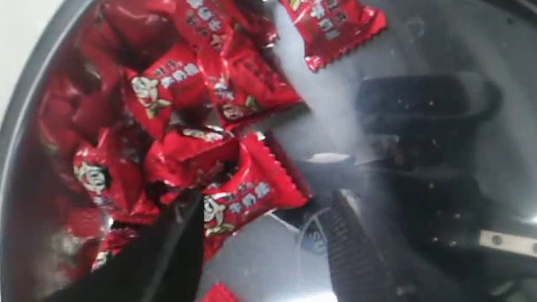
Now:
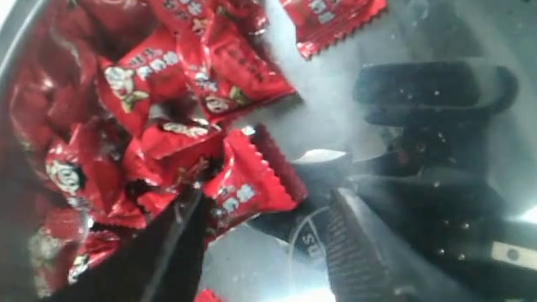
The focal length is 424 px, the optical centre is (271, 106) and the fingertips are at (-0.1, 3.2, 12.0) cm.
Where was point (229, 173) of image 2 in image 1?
[247, 172]
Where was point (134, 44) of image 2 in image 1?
[157, 56]
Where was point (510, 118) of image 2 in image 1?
[497, 126]
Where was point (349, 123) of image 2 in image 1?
[352, 130]
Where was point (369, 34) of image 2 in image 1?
[370, 50]
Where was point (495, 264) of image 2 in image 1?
[482, 249]
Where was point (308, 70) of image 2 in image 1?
[315, 81]
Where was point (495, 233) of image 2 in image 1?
[482, 222]
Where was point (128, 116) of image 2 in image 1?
[152, 122]
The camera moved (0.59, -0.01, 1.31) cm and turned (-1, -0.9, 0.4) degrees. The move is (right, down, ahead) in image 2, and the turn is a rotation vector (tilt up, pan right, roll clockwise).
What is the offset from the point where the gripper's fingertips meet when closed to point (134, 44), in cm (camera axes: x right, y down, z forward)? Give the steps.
Match in image 1: (157, 56)
Lens distortion: small
Corrected for the turn = (157, 56) rotated by (1, 0.9, -0.4) degrees = (164, 49)
Shift in x = 164 - 134 = 30 px
Pixels from centre = 164 - 271 = -107 px
Depth = (focal length * move right - pixels from centre * move ahead) / shift = (424 * 0.59 - (-107) * 1.31) / 30 = (250.16 - (-140.17)) / 30 = 390.33 / 30 = 13.0 cm
Right of the camera = (x - centre x) * depth / focal length = (134 - 271) * 13.0 / 424 = -4.2 cm
Down from the camera = (y - centre y) * depth / focal length = (44 - 106) * 13.0 / 424 = -1.9 cm
Offset = (right, down, depth) - fingertips = (-4.2, -1.9, 13.0) - (-0.1, 3.2, 12.0) = (-4.1, -5.1, 1.0) cm
Would the fingertips close on that exact spot? no
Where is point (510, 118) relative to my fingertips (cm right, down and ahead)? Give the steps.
Match in image 1: (497, 126)
Lens distortion: small
Corrected for the turn = (497, 126) rotated by (1, 0.9, -0.4) degrees = (506, 117)
Shift in x = 506 - 510 = -4 px, too small to triangulate
Estimated depth ~ 11.2 cm
Right of the camera = (x - centre x) * depth / focal length = (510 - 271) * 11.2 / 424 = 6.3 cm
Down from the camera = (y - centre y) * depth / focal length = (118 - 106) * 11.2 / 424 = 0.3 cm
Offset = (right, down, depth) - fingertips = (6.3, 0.3, 11.2) - (-0.1, 3.2, 12.0) = (6.4, -2.9, -0.8) cm
Would the fingertips close on that exact spot? no
